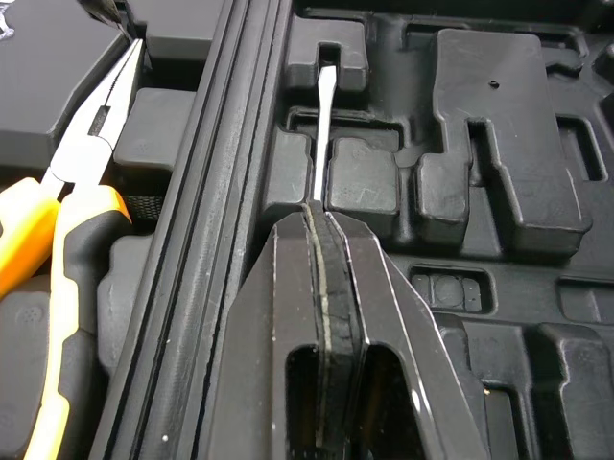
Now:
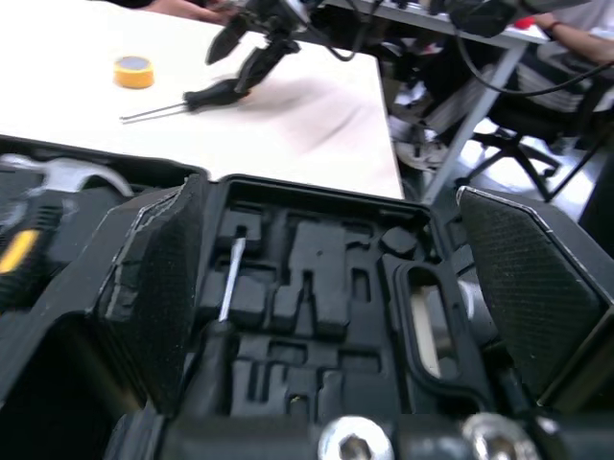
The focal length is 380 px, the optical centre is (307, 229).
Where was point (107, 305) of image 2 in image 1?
on the gripper
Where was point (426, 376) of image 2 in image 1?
out of view
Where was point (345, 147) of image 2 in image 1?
out of view
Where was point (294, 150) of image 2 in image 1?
out of view
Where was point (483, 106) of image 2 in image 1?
out of view
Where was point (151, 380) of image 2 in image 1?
on the gripper
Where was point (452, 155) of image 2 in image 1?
out of view
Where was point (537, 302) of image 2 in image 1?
on the gripper
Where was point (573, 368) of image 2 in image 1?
on the gripper
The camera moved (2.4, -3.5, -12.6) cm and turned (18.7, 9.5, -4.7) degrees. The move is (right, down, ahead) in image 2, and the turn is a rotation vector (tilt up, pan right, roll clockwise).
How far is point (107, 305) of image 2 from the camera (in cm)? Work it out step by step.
Same point in image 1: it moves with the camera, so can't triangulate
Estimated depth: about 5.5 cm
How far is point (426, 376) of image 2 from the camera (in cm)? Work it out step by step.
Same point in image 1: out of view, so can't triangulate
Estimated depth: about 22.6 cm
